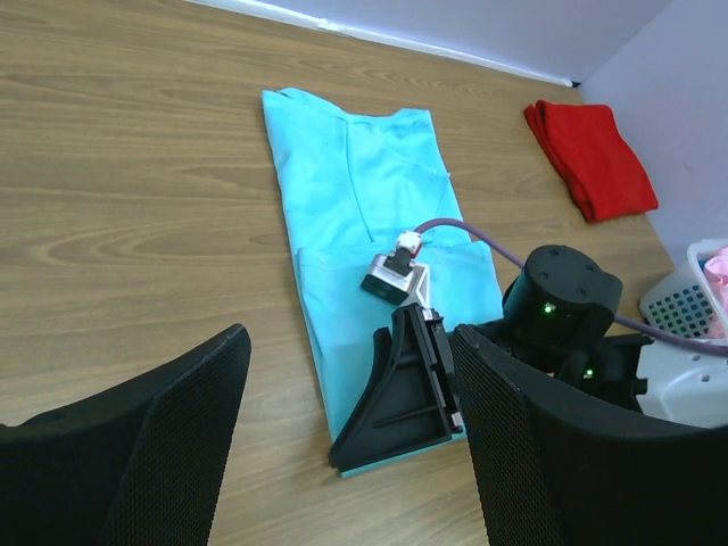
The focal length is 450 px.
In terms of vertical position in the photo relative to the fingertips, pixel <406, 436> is further down.
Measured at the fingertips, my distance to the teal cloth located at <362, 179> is 36 centimeters.
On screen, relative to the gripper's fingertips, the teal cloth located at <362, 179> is higher.
